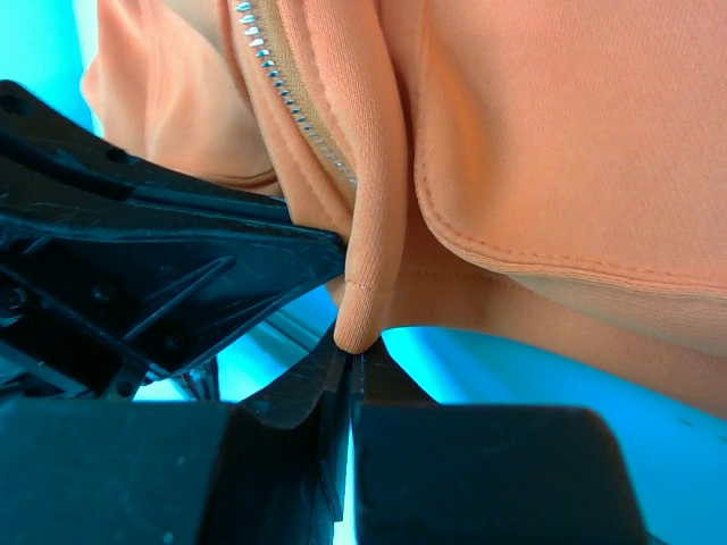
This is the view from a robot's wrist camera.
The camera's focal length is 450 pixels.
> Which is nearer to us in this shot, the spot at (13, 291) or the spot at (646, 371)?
Looks like the spot at (646, 371).
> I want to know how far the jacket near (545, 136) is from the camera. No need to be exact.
Its depth is about 103 mm.
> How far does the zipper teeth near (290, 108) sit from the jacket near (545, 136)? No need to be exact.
It comes to 63 mm.
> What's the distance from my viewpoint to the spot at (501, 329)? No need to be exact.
Looks like 128 mm.
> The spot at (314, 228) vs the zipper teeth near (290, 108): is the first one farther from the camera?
Yes.
